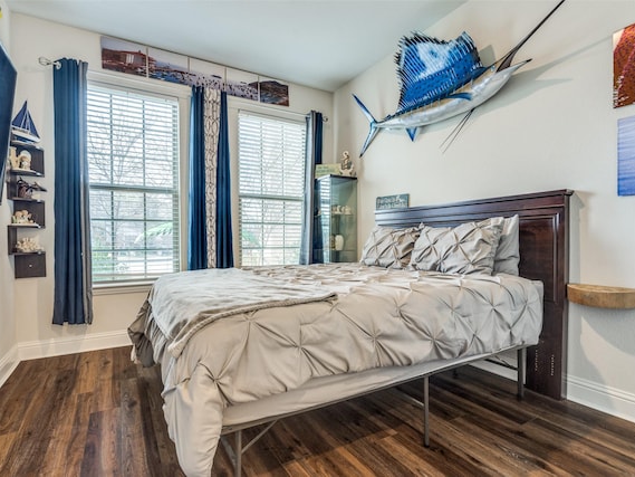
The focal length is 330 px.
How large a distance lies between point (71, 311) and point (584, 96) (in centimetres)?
414

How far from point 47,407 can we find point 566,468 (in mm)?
2720

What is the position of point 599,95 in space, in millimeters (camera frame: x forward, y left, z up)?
(2040, -1663, 845)

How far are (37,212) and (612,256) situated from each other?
4.23 metres

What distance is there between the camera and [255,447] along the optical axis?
5.16 feet

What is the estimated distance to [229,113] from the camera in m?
3.71

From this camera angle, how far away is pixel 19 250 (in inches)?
105

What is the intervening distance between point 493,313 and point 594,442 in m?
0.73

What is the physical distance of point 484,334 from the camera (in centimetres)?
180

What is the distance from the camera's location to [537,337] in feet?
6.74

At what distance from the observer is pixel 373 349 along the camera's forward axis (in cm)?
141

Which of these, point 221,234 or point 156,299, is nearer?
point 156,299

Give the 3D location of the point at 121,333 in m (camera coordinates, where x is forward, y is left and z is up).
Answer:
(3.12, 1.90, -0.91)

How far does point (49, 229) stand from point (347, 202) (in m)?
3.04

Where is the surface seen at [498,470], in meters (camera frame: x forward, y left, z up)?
(1.45, -0.77, -0.99)

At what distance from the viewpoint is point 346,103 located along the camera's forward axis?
4250 millimetres

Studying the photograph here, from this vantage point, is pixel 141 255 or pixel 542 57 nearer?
pixel 542 57

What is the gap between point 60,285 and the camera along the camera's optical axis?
9.18ft

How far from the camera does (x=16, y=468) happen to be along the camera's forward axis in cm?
139

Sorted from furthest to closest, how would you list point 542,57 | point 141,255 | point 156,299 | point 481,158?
point 141,255
point 481,158
point 542,57
point 156,299

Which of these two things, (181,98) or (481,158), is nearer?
(481,158)

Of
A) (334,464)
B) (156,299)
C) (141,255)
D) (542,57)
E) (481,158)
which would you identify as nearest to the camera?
(334,464)

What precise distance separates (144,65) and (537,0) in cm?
334
